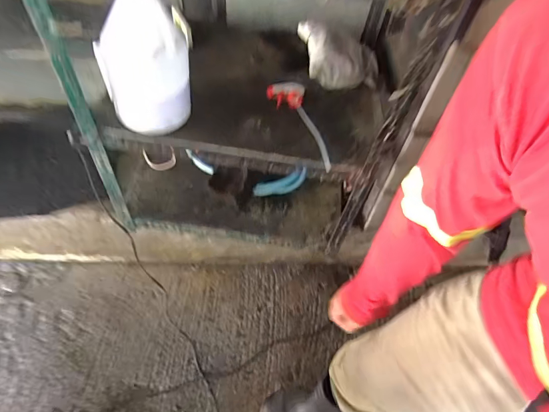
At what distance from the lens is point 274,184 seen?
1.074 metres

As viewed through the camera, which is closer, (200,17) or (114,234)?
(200,17)

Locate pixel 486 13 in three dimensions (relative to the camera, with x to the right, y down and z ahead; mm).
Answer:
(304, -276, 520)

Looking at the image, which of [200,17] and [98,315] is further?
[98,315]

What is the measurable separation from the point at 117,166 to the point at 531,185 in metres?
1.001

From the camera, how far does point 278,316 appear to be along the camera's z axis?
125.7cm

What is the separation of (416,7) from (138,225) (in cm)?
83.8

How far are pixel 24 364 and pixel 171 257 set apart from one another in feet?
1.713

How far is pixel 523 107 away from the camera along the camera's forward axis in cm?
25.4

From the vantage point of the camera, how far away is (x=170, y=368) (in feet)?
3.844

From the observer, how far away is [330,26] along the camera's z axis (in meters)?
0.888

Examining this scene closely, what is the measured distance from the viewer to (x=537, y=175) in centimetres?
26.4

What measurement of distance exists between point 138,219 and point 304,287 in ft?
1.958

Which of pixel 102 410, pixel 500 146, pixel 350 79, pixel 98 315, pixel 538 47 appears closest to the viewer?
pixel 538 47

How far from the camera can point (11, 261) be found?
1.321m

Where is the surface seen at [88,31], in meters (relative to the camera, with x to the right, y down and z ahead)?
(-0.544, -0.511, 1.117)

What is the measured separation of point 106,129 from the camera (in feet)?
2.452

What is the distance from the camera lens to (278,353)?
1.191 m

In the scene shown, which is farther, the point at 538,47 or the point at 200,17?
the point at 200,17

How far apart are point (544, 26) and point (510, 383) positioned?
0.468 metres

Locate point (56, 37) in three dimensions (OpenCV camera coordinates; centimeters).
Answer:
(-32.9, -25.5, 57.8)

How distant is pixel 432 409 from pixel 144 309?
0.967m

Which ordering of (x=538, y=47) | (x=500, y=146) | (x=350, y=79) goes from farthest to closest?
(x=350, y=79) > (x=500, y=146) > (x=538, y=47)
